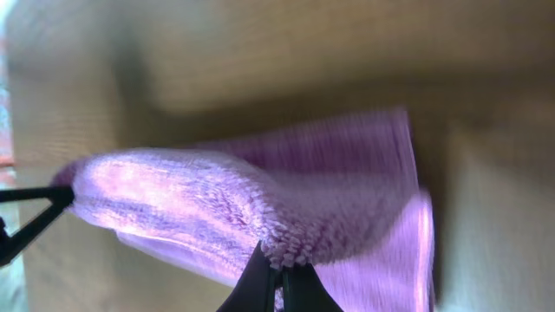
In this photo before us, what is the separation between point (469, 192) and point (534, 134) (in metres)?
0.033

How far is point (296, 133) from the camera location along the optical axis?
0.179 metres

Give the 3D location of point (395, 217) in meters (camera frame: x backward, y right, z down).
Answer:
(-0.145, 0.062, 0.032)

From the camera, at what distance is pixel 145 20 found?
0.272m

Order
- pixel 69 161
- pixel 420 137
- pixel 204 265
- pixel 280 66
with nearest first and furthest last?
pixel 420 137 < pixel 280 66 < pixel 204 265 < pixel 69 161

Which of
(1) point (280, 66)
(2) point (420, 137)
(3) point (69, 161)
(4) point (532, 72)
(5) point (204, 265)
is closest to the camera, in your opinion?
(4) point (532, 72)

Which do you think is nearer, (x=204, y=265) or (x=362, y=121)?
(x=362, y=121)

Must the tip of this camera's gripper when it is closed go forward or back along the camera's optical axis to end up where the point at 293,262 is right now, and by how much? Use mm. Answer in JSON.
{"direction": "back", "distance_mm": 21}

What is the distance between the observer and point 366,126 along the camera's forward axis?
15.2 cm

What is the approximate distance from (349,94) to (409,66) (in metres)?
0.033

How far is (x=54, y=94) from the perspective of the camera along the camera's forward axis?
0.451 m

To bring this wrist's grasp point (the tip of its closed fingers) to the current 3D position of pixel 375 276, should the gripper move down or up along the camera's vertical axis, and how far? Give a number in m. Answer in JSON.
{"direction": "down", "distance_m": 0.032}

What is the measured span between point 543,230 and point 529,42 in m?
0.075

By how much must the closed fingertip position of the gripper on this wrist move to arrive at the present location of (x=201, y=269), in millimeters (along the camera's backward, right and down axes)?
(-155, -65, 67)

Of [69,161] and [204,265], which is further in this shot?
[69,161]

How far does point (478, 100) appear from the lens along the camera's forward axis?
0.398ft

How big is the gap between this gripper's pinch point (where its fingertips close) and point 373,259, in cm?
8.2

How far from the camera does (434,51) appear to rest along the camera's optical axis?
0.425ft

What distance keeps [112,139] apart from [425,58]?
13.32 inches

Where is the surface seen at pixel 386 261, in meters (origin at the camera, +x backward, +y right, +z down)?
(-0.149, 0.059, 0.057)

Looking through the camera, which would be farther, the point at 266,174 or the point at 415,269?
the point at 266,174

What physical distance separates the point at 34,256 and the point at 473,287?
826mm

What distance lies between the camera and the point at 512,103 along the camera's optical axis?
0.375 feet

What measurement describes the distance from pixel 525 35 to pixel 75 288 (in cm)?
63.4

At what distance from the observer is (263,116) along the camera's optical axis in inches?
7.65

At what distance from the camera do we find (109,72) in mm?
327

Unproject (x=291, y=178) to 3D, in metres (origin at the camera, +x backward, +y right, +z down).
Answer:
(-0.180, 0.011, 0.015)
